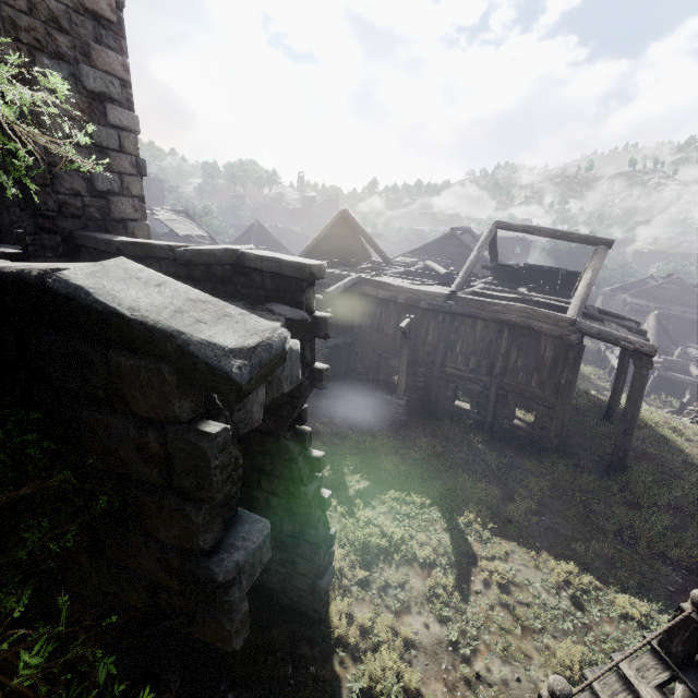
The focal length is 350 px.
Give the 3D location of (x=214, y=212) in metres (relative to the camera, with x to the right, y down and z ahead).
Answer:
(-17.89, -18.18, 46.34)

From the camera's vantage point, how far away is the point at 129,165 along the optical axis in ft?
23.3

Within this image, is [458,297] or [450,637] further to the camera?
[458,297]

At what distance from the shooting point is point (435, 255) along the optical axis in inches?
1230

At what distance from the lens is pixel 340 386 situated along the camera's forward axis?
18.4 m

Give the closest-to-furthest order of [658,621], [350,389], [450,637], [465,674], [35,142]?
1. [35,142]
2. [465,674]
3. [450,637]
4. [658,621]
5. [350,389]

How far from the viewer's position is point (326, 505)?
6.40m

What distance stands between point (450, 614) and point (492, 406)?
8.52 metres

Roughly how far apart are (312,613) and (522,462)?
31.4ft

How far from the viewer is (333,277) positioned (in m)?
17.7

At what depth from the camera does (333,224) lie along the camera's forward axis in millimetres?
21344

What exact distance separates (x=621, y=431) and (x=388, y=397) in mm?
9158

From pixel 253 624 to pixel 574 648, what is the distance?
6408 mm

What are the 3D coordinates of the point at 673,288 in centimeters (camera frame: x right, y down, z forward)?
(3829, -714, 4119)

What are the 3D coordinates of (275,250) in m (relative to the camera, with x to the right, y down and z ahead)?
(-8.31, -11.14, 39.38)

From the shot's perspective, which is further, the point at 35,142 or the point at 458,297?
the point at 458,297

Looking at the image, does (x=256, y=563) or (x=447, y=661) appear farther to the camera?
(x=447, y=661)

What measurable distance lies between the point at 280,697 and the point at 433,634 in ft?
10.7

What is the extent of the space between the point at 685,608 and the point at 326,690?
5.57 meters

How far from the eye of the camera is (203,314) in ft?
6.20

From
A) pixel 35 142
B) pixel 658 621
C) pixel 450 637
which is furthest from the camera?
pixel 658 621

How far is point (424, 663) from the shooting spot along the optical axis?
6.72m

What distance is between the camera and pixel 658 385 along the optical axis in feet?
92.7
